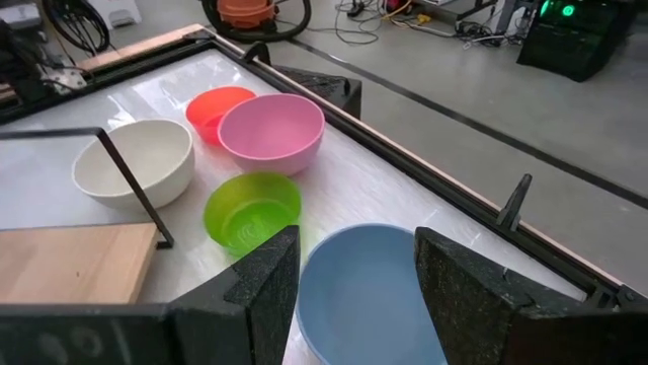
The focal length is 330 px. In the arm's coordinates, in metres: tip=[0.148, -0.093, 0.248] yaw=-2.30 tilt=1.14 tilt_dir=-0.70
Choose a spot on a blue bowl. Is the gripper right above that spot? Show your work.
Blue bowl: pixel (366, 289)
Going straight down, the gripper lands: below the picture
Gap right in the picture ≈ 0.014 m
Gap up in the picture ≈ 0.102 m
Picture right, in the arm's axes = (cos(yaw), sin(yaw)) = (cos(-2.30), sin(-2.30)) = (-0.666, -0.746)
Picture up, in the arm's axes = (-sin(yaw), cos(yaw)) = (0.746, -0.666)
Move = gap right × picture right + gap up × picture up = 0.014 × (-0.666, -0.746) + 0.102 × (0.746, -0.666) = (0.067, -0.078) m
New position = tip + move = (0.148, -0.093) + (0.067, -0.078) = (0.215, -0.171) m
Length of the move = √(0.067² + (-0.078)²) = 0.103 m
Lined up (within 0.02 m)? 0.103 ≥ 0.02, so no
